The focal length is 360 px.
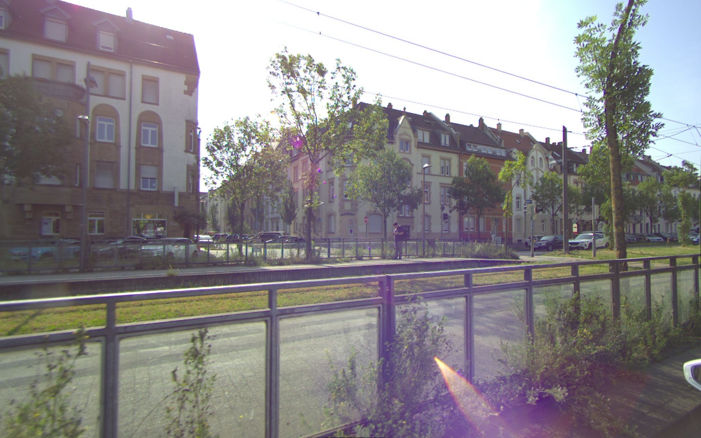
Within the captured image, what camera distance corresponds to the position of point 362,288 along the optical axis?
31.4ft

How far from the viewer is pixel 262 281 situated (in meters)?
10.6

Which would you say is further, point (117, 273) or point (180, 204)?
point (180, 204)

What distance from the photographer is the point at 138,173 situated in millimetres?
29462

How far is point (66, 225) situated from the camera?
27.0 meters

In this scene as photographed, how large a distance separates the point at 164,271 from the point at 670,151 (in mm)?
24989

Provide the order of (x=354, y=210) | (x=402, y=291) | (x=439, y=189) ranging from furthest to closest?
(x=439, y=189) > (x=354, y=210) > (x=402, y=291)

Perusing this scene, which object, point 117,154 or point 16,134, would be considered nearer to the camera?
point 16,134

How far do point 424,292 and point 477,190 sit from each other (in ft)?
108

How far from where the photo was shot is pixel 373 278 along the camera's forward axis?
443 inches

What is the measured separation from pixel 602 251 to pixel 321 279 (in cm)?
2243

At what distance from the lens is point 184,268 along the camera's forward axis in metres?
11.6

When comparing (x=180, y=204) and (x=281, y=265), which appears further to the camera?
(x=180, y=204)

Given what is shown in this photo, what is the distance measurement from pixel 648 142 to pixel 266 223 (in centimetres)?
6219

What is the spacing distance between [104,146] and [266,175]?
515 inches

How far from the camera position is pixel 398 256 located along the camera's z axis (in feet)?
53.2

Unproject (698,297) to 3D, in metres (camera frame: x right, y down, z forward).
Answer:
(4.41, 0.93, 4.59)

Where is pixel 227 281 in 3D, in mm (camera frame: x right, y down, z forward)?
(-3677, 1686, 10505)

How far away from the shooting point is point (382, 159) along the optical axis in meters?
31.1

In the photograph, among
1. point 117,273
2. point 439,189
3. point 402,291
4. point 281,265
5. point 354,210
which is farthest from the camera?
point 439,189

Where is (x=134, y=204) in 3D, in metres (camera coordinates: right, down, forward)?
(-17.79, -1.31, 29.22)

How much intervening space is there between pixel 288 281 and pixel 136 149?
83.7ft

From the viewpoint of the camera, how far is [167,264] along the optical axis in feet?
39.9
